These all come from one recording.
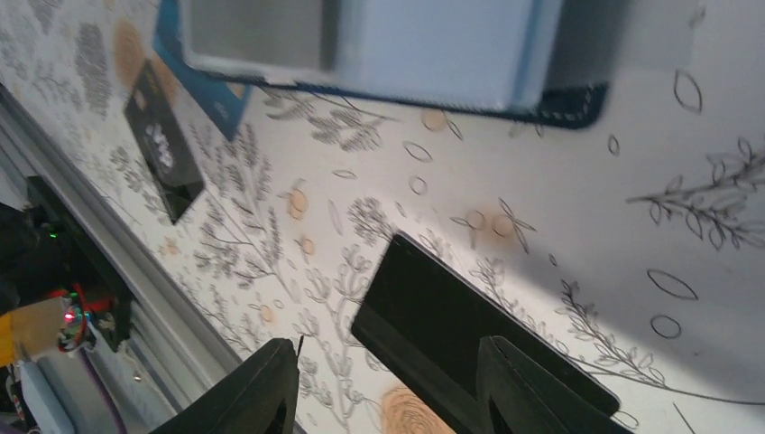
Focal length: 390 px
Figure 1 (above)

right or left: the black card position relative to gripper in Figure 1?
Left
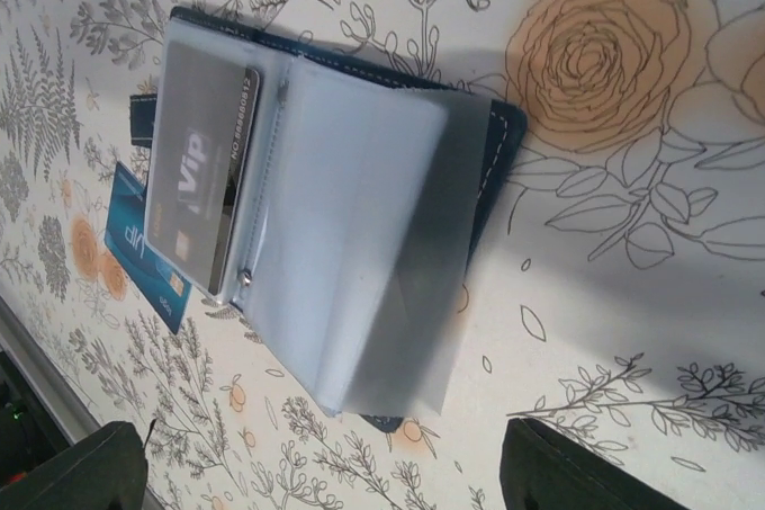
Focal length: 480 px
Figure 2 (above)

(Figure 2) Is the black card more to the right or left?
Left
